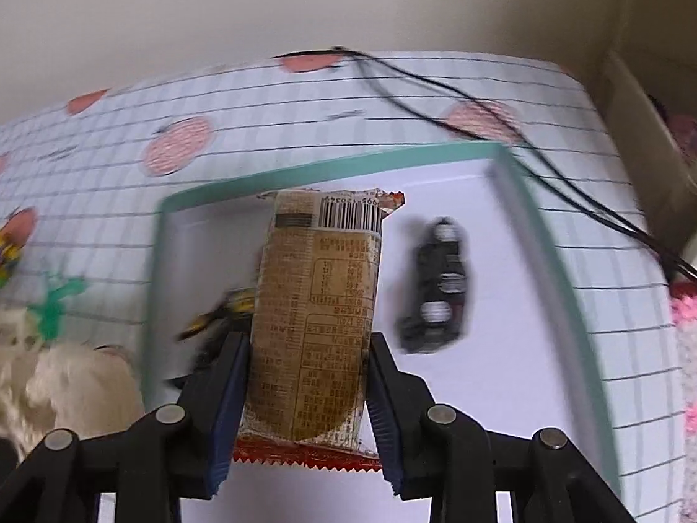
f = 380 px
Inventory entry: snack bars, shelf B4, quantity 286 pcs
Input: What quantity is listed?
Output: 286 pcs
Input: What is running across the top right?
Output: Thin black cables
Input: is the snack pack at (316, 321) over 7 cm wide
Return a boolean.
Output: false
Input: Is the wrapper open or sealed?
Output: Sealed
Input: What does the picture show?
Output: A gripper holds a wrapped packet with a barcode above a white, green-rimmed tray containing dark objects, on a grid-patterned cloth.
